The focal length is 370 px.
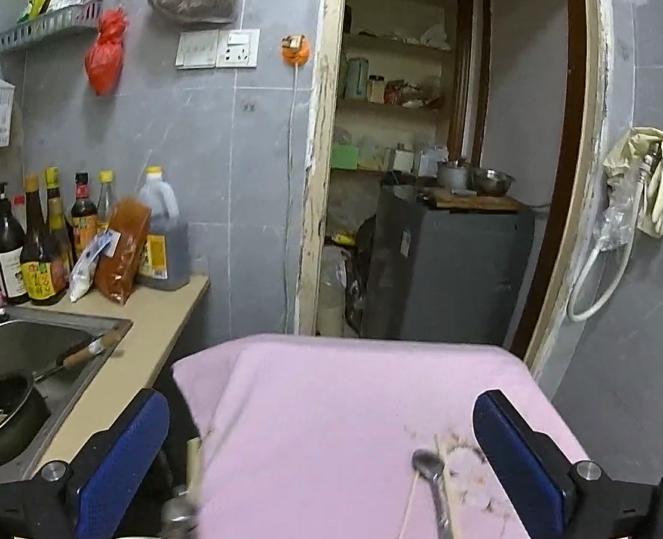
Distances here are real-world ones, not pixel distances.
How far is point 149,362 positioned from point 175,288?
0.834 ft

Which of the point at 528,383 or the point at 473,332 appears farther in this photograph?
the point at 473,332

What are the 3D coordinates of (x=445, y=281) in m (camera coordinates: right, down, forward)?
(0.406, 0.041, 1.267)

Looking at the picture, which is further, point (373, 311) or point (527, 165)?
point (373, 311)

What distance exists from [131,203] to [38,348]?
0.35 meters

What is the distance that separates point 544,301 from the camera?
0.96 metres

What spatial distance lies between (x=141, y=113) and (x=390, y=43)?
1685mm

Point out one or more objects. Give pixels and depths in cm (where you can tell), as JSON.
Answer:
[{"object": "open doorway", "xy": [446, 140], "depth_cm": 196.8}, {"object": "steel sink", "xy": [99, 326]}, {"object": "metal spoon", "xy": [431, 475], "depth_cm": 36.3}, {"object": "upright metal handle", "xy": [180, 535]}, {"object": "pink flowered cloth", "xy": [327, 422], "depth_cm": 43.2}]

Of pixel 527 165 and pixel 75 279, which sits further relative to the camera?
pixel 527 165

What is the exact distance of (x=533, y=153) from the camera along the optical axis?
1.28m

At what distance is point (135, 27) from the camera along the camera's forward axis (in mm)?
591

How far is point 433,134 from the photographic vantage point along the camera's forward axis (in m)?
2.04

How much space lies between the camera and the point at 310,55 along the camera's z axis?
0.66 metres

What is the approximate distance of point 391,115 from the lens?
6.536 ft

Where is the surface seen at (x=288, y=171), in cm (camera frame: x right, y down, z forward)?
(-8.8, -20.6, 74.9)

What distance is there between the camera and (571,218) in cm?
85.3

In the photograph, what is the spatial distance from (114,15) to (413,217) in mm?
1083

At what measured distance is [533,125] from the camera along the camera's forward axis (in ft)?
4.15
